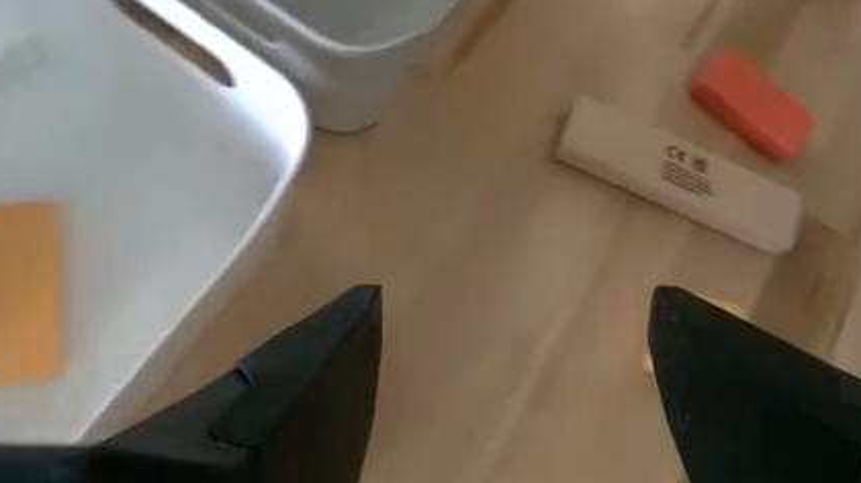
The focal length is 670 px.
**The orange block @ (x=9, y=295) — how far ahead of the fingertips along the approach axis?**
The orange block @ (x=9, y=295) lies ahead of the gripper tips, along the gripper axis, by 10.0 centimetres.

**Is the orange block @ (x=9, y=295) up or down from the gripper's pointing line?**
In the gripper's own frame, the vertical direction toward the orange block @ (x=9, y=295) is down.

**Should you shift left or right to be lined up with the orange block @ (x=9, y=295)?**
To grasp the orange block @ (x=9, y=295), the jaws have to slide left.

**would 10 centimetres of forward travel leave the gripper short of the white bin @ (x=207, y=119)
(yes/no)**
yes

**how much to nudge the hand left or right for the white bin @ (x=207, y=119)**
Measured sideways from the fingers, the position of the white bin @ (x=207, y=119) is 11.4 centimetres left.

